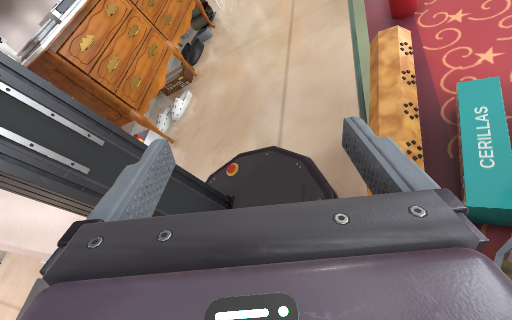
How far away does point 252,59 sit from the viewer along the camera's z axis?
1654 mm

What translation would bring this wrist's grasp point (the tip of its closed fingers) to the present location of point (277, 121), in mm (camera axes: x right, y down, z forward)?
(105, -176, 1062)

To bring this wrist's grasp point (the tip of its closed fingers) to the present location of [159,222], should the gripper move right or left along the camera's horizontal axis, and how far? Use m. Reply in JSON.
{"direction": "left", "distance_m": 0.030}

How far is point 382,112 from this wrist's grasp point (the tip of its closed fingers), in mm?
247

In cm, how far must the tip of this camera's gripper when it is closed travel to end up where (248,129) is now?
116.0

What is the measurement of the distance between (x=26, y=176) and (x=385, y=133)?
0.508 m

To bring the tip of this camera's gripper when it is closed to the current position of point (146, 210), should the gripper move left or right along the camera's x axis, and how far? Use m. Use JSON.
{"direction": "left", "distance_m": 0.054}

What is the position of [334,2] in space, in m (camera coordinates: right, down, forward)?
(0.460, -0.923, 1.475)

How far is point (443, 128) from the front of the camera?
356mm

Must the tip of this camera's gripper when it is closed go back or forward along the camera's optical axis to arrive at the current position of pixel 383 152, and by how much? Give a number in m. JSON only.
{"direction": "back", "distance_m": 0.047}

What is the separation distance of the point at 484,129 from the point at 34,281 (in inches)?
96.78

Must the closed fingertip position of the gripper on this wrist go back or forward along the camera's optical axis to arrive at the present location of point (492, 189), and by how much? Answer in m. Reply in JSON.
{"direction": "forward", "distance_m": 0.089}

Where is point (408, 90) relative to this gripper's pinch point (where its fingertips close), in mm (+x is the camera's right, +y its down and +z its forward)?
(207, -82, 178)

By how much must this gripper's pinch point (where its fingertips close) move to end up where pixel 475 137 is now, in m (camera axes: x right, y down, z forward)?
(0.248, -0.013, 0.120)

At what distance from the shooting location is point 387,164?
0.361ft

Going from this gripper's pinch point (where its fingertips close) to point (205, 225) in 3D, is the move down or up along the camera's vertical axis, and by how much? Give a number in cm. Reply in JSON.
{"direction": "down", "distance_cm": 3.1}

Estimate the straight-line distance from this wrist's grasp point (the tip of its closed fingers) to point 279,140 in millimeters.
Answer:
1000

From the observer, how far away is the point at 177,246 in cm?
6.9

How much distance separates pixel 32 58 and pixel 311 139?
1.281 meters

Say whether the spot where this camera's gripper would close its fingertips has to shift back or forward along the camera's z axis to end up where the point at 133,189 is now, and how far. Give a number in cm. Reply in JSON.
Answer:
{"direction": "back", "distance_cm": 4.7}
